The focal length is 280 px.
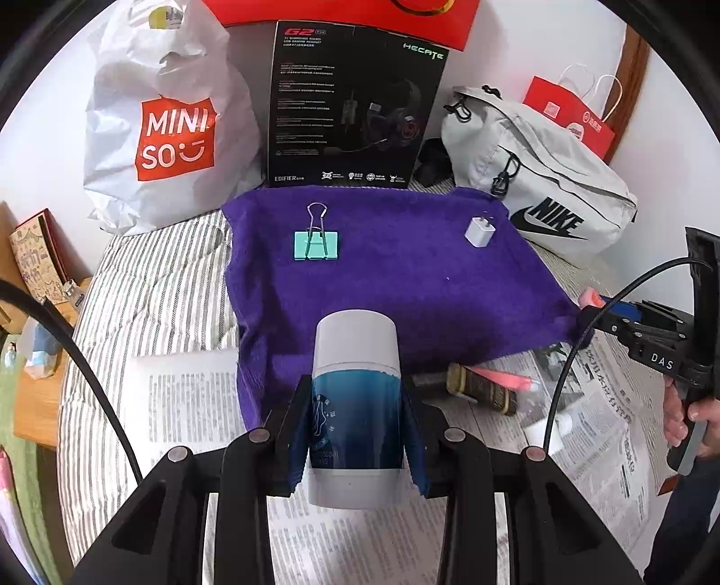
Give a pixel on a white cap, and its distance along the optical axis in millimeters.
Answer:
(356, 343), 98 millimeters

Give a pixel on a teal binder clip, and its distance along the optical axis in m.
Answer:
(315,244), 0.256 m

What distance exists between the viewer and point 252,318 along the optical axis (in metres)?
0.173

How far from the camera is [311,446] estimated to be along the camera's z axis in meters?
0.087

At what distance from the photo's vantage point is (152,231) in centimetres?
26.3

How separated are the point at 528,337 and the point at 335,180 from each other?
1.018 feet

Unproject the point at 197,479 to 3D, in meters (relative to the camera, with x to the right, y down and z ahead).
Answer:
(-0.045, 0.048, 0.059)

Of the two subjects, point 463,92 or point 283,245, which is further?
point 463,92

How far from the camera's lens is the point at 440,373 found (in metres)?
0.214

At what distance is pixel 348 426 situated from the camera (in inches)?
3.32

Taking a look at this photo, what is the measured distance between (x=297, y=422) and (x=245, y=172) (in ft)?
1.057

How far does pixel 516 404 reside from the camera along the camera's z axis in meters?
0.195

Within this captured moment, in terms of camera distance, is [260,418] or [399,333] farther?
[399,333]

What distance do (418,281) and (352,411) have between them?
0.653 ft

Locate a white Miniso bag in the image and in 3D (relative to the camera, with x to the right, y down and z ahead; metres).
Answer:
(162, 121), at (-0.180, -0.179, 0.161)

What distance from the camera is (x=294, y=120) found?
0.875 feet

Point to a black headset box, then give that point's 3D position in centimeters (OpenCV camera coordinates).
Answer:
[351, 108], at (-0.5, -24.9, 26.9)

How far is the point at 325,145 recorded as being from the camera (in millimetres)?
305

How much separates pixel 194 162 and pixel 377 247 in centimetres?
21.3

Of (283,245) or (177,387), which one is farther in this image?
(283,245)

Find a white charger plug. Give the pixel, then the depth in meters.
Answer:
(479, 230), 0.306 meters

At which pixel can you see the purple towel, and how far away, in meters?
[405,270], 0.272 meters

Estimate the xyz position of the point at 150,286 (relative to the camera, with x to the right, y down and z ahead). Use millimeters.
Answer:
(-205, -27, 220)
